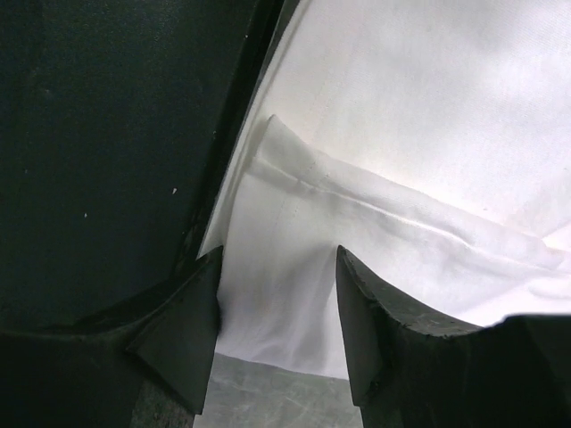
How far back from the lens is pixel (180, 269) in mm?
150 mm from the camera.
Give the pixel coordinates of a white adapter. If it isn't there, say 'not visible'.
not visible
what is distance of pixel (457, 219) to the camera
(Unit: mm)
153 mm or so.
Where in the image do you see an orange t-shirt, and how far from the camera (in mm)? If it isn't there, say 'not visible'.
not visible
